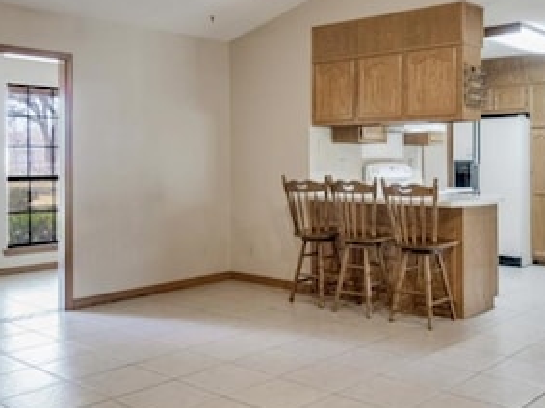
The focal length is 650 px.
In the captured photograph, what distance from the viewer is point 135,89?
6011 mm

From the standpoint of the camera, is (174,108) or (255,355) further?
(174,108)

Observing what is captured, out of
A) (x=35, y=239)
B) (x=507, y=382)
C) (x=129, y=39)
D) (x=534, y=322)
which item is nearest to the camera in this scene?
(x=507, y=382)

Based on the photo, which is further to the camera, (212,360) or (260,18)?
(260,18)

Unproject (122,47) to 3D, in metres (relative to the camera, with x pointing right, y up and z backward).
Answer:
(-1.35, 1.42, -5.91)

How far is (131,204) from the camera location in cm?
603

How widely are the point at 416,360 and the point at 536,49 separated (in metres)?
4.21

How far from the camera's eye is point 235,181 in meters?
6.83

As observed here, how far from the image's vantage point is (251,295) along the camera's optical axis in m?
6.14

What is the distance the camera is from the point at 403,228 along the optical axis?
16.6 feet

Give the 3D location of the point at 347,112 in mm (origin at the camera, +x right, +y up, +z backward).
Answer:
(690, 833, -5882)

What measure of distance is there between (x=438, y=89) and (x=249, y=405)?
309 centimetres

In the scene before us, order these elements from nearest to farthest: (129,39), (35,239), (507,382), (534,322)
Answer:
(507,382) < (534,322) < (129,39) < (35,239)

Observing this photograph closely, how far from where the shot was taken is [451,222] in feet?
16.9

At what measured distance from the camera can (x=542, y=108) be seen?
25.1 ft

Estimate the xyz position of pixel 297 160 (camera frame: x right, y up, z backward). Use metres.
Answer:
(0.25, 0.42, -6.22)

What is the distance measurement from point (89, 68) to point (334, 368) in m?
3.39

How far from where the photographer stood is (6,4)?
512 centimetres

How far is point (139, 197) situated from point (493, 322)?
129 inches

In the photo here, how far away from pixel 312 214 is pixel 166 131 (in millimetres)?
1619

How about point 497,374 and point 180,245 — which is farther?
point 180,245

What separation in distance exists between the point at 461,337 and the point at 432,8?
2.60m

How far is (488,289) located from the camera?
213 inches
